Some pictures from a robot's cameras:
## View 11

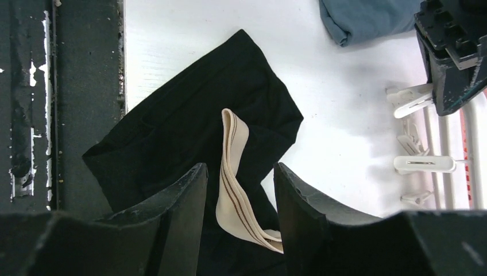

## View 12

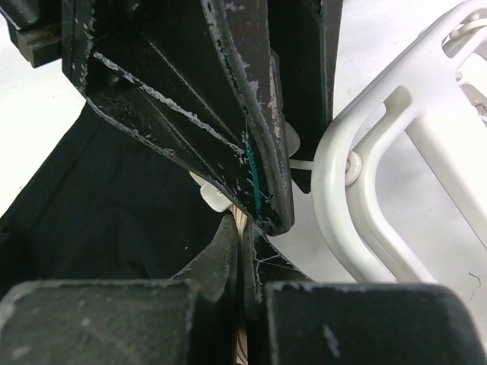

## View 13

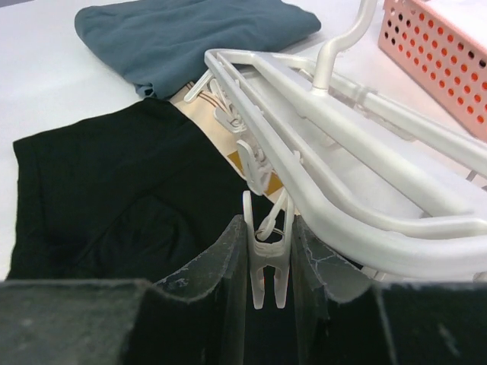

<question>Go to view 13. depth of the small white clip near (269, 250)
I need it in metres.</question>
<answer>0.137</answer>
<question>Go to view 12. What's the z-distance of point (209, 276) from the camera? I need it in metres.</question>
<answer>0.080</answer>
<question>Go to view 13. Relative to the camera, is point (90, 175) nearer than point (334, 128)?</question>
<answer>No</answer>
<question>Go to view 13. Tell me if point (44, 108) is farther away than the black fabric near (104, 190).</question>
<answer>Yes</answer>
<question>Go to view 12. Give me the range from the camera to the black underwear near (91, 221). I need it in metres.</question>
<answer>0.213</answer>
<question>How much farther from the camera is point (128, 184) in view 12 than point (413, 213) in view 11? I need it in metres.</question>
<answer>0.187</answer>
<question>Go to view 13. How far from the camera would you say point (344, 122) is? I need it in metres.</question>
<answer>0.181</answer>
